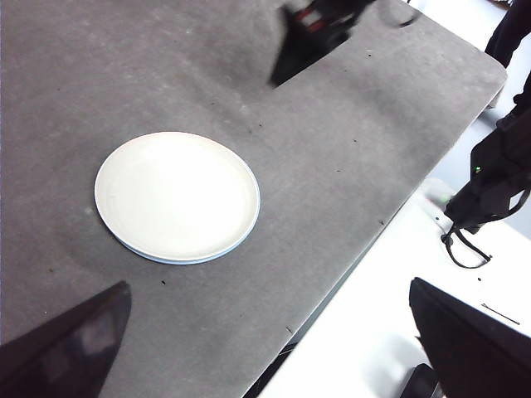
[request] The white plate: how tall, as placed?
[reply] As it sits, the white plate is 17mm tall.
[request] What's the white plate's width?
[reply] For the white plate, the width is 210mm.
